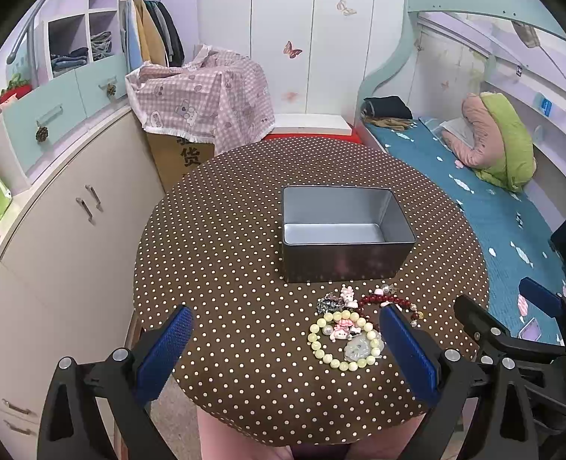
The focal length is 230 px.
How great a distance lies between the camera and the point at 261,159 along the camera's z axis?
1.524 ft

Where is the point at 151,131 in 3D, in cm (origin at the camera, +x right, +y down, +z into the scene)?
(-59.6, -45.4, 86.1)

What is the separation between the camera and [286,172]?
0.43 metres

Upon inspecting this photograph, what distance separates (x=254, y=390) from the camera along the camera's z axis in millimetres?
181

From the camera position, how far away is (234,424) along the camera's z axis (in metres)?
0.16

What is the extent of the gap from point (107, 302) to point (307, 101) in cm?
172.4

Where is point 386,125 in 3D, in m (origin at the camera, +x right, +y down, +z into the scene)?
(0.684, -0.711, 1.333)

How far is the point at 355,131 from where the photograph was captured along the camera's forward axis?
1.57 meters

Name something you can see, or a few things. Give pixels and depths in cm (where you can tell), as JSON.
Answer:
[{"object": "polka-dot tabletop", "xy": [231, 253], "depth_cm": 29.7}, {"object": "open grey metal tin", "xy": [343, 234], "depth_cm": 31.4}, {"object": "pale yellow-green bracelet", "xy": [317, 347]}]

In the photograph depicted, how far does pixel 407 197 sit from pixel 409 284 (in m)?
0.19

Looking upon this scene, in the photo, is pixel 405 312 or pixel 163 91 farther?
pixel 163 91

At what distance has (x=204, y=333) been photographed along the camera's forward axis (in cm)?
22.2

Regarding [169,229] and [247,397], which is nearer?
[247,397]

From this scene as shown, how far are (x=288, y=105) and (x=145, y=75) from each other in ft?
3.47

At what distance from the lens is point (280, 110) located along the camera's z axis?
157.0 cm

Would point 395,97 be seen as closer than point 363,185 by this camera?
No

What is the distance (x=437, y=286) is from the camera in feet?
0.83

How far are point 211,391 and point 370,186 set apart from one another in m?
0.40
